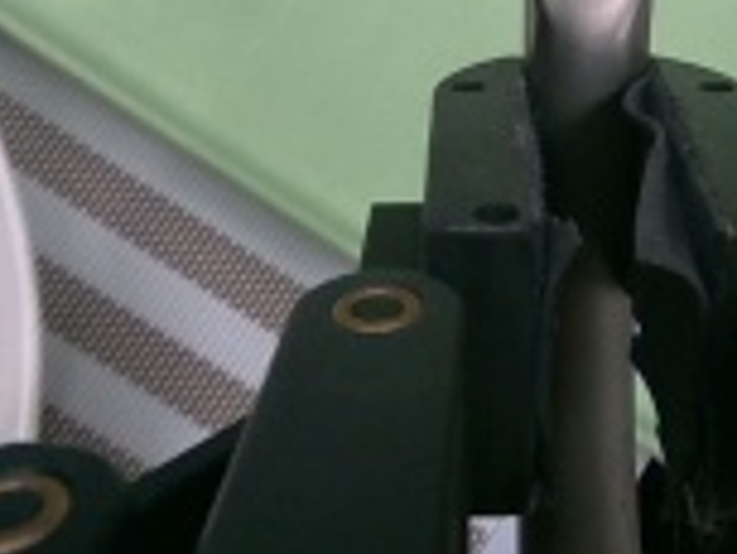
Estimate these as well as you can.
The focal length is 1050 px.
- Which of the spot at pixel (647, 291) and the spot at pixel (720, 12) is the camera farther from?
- the spot at pixel (720, 12)
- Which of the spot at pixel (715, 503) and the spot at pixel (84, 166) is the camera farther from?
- the spot at pixel (84, 166)
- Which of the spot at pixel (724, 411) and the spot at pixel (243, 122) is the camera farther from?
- the spot at pixel (243, 122)
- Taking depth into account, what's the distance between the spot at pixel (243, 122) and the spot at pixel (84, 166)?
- 3.2 centimetres
